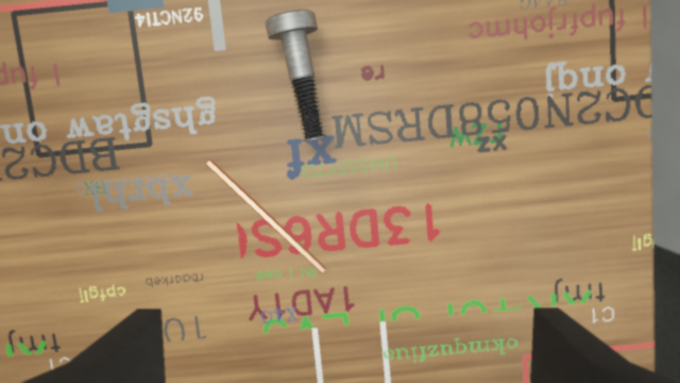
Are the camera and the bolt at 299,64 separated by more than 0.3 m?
no

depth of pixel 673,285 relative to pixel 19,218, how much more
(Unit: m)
0.688

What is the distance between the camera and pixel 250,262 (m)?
0.212

